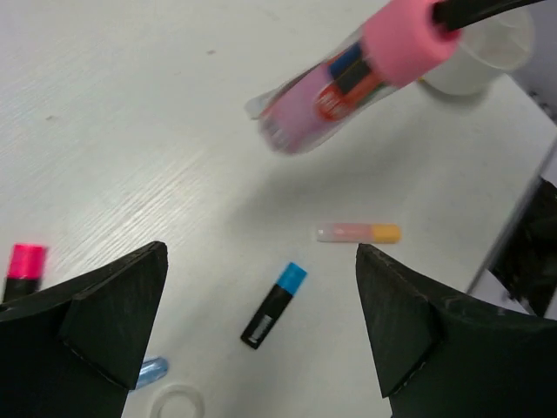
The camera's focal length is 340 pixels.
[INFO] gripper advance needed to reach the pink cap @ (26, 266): 8.4 centimeters
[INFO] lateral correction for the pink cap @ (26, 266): left
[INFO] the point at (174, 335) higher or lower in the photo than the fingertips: lower
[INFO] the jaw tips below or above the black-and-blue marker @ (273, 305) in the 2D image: above
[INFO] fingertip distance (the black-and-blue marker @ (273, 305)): 25.5 centimeters
